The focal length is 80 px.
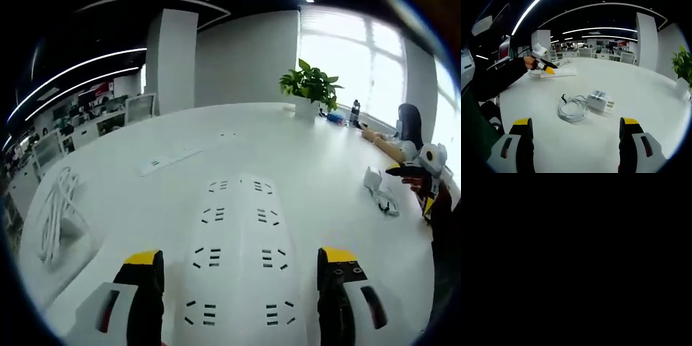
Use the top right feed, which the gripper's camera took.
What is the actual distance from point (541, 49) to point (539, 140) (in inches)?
15.68

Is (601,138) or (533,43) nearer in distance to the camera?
(601,138)

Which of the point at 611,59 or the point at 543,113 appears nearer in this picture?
the point at 543,113

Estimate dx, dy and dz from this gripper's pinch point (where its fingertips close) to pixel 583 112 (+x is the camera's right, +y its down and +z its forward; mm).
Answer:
(7, 6, 44)

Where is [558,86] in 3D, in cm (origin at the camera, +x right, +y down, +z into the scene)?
(-7.4, 0.1, 31.0)

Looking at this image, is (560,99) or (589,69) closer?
(560,99)

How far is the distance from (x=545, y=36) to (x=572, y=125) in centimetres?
530.1

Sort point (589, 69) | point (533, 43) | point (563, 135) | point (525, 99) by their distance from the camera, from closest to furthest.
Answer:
1. point (563, 135)
2. point (525, 99)
3. point (589, 69)
4. point (533, 43)

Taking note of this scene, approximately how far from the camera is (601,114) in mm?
169

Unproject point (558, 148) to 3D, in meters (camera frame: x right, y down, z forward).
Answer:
(-0.029, 0.105, 0.093)

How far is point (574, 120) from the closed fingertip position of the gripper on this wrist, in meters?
0.036

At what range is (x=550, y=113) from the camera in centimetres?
17.4

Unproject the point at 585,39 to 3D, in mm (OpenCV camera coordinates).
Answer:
(661, -3384, 4694)

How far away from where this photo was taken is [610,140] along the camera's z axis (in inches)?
4.03

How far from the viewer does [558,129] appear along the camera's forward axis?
5.26 inches

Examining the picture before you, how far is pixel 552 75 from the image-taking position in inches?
16.22

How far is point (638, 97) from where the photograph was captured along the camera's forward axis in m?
0.222

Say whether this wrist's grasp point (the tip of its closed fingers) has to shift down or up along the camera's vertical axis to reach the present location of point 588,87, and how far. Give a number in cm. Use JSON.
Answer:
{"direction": "up", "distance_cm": 5.1}

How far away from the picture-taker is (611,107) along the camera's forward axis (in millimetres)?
168

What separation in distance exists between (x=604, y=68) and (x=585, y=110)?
457mm

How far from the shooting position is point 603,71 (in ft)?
1.594

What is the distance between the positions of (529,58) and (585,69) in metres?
0.377

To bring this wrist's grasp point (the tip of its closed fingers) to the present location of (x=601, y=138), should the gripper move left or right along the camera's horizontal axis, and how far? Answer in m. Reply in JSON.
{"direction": "right", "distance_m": 0.035}

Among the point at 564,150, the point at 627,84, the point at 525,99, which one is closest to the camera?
the point at 564,150

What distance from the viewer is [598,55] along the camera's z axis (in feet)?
7.528

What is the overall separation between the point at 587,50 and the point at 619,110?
95.44 inches

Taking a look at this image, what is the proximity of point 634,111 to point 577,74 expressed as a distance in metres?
0.350
